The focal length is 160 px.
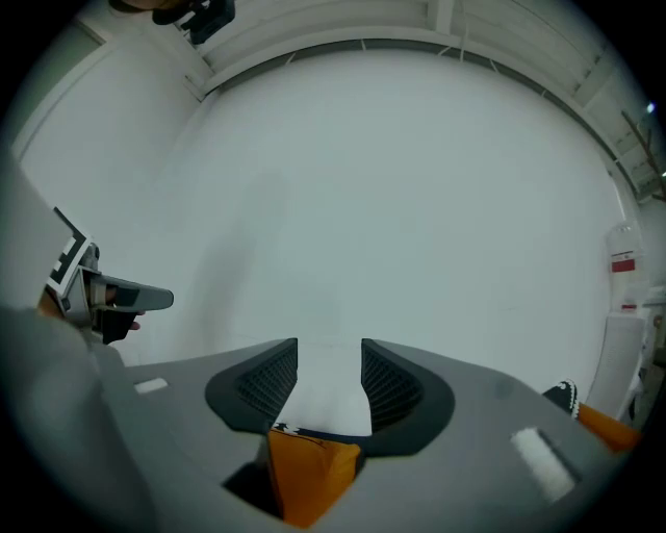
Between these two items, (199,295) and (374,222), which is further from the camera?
(199,295)

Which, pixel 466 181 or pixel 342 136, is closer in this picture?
pixel 466 181

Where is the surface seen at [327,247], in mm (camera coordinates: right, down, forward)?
(-20, -45, 403)

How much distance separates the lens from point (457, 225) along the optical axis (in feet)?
1.140

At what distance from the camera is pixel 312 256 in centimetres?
40.6

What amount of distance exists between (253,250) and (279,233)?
0.098m

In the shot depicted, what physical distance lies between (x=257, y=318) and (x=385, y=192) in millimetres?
503

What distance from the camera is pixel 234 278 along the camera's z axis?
44.1 centimetres

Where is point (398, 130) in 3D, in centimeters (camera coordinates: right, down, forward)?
(21.4, -45.4, 41.5)

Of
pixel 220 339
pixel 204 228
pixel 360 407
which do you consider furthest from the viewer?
pixel 204 228

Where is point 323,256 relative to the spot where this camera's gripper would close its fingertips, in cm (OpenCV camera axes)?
(-2.3, -7.3, 29.5)

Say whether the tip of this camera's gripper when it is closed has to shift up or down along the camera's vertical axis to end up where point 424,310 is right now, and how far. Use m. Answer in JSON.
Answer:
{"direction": "down", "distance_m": 0.058}

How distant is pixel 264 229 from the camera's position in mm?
443

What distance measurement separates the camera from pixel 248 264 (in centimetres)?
43.8

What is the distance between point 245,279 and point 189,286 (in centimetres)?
29.5

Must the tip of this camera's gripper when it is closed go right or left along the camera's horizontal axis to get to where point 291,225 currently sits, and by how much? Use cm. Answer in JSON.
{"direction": "left", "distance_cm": 11.5}

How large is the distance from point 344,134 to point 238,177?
0.419 meters

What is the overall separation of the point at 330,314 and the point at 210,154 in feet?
3.090

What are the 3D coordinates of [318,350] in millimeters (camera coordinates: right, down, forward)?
(-41, 221, 373)

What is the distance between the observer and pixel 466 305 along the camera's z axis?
12.59 inches

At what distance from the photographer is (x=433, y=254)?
0.352 meters

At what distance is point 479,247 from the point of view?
1.078 ft

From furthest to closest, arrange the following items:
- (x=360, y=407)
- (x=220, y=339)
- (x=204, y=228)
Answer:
(x=204, y=228)
(x=220, y=339)
(x=360, y=407)

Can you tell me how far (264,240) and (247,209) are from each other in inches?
5.66

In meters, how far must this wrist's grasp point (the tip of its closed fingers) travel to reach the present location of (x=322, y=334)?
0.299

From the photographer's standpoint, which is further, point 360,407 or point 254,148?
point 254,148

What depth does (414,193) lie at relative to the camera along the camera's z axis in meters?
0.380
